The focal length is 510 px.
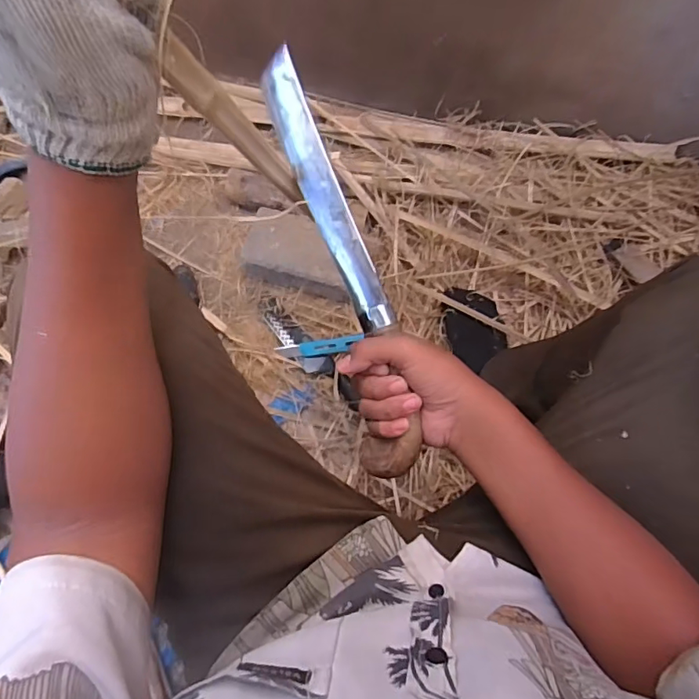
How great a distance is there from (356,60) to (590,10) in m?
0.342

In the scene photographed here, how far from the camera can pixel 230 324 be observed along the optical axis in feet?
2.654

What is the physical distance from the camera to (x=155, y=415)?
308mm

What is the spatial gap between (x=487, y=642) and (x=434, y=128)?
2.740ft

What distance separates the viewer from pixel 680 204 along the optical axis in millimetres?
831

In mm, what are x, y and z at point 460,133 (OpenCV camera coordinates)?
(192, -374, 889)

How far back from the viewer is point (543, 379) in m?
0.580

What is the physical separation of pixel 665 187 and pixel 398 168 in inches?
17.33

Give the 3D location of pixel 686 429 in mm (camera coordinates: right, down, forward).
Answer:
(248, 58, 377)

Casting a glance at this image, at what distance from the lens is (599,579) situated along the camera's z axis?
0.340 meters

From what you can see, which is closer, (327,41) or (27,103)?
(27,103)

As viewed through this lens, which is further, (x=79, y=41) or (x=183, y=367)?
(x=183, y=367)

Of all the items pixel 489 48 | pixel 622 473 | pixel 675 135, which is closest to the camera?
pixel 622 473

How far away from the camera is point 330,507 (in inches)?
16.53

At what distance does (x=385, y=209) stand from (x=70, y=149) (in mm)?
660

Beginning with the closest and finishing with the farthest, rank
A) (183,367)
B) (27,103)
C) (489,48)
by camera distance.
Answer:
(27,103), (183,367), (489,48)

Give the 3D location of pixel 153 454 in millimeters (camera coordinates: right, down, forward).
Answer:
(-118, 63, 308)

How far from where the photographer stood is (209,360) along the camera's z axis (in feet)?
1.216

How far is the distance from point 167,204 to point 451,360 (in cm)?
68.2

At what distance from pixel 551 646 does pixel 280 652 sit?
0.152 m

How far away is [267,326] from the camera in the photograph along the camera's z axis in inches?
32.51

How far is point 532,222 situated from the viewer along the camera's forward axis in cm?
85.7

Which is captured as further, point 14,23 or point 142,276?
point 142,276
